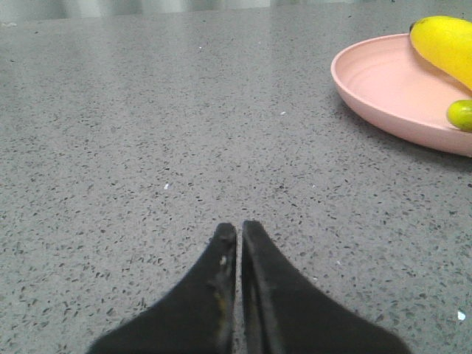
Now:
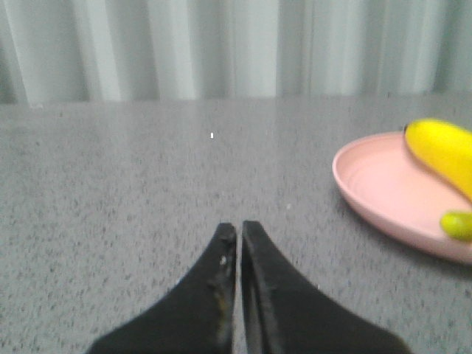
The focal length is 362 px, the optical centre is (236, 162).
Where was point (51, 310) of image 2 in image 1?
[35, 217]
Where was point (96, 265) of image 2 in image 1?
[81, 174]
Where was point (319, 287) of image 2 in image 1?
[315, 187]
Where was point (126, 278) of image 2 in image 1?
[113, 186]
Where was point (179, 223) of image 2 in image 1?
[167, 133]
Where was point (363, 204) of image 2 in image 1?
[363, 102]
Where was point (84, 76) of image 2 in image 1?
out of view
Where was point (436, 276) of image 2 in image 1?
[437, 172]
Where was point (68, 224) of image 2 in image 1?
[49, 137]
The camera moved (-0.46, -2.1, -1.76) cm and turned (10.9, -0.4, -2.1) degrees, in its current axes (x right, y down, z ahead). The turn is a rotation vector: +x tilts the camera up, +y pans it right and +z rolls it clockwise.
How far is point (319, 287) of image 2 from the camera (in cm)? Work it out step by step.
Same point in image 1: (315, 187)
Lens distortion: small
With the camera's turn undone = (315, 187) rotated by (-10.9, 0.4, 2.1) degrees = (318, 261)
Parallax in y = 261 − 287 = -26 px
Pixels from centre = 261 − 162 = 99 px
Depth = (focal length × move down − pixels from centre × move ahead) / parallax = (362 × (-2.1) − 99 × (-1.76)) / (-26) = (-760.2 − (-174.24)) / (-26) = -585.96 / (-26) = 22.5 cm
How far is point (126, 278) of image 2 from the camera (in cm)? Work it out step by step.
Same point in image 1: (113, 186)
Lens distortion: small
With the camera's turn undone = (113, 186) rotated by (-10.9, 0.4, 2.1) degrees = (110, 252)
Parallax in y = 252 − 278 = -26 px
Pixels from centre = 252 − 162 = 90 px
Depth = (focal length × move down − pixels from centre × move ahead) / parallax = (362 × (-2.1) − 90 × (-1.76)) / (-26) = (-760.2 − (-158.4)) / (-26) = -601.8 / (-26) = 23.1 cm
